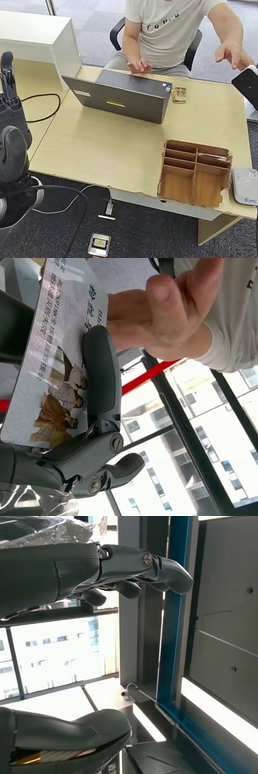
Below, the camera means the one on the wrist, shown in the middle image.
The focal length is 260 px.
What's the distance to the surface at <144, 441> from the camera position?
379cm.
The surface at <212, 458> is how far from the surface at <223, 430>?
38cm.
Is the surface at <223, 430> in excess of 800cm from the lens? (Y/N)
N.
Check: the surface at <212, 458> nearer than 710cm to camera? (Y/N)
Y.
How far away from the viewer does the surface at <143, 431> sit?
382cm.
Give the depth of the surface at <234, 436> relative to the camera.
333cm.
